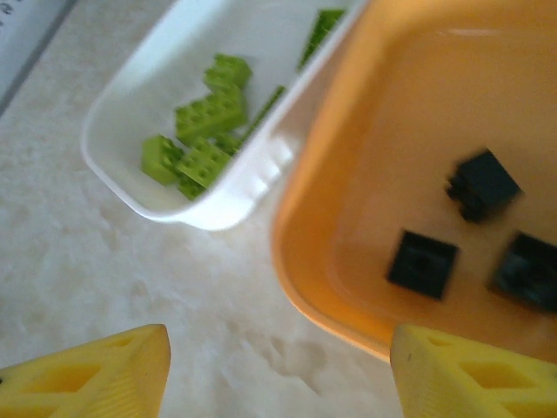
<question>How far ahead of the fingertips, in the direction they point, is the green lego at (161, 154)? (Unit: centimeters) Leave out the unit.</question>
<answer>20.7</answer>
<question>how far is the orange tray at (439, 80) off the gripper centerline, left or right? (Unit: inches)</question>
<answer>right by 4.6</answer>
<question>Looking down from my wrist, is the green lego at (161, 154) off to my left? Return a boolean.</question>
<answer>True</answer>
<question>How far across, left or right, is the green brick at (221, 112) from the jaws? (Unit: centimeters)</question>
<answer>left by 4.8</answer>
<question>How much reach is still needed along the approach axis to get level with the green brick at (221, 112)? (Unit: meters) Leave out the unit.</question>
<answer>0.228</answer>
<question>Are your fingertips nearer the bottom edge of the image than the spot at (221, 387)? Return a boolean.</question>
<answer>False</answer>
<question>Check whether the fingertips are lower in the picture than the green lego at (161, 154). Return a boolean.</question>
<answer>True</answer>
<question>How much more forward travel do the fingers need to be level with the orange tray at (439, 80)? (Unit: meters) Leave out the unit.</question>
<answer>0.193</answer>
